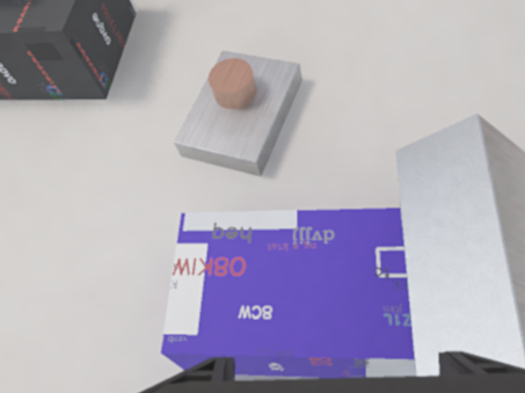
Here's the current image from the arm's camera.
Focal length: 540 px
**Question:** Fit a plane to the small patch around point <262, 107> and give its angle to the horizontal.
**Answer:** ~0°

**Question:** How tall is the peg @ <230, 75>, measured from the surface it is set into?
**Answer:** ~0.5 inches

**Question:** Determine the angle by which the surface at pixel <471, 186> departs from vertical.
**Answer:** ~51°

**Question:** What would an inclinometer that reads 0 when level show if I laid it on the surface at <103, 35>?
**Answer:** ~90°

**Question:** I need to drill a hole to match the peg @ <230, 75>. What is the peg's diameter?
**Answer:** ~0.9 inches

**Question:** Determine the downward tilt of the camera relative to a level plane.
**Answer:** ~60°

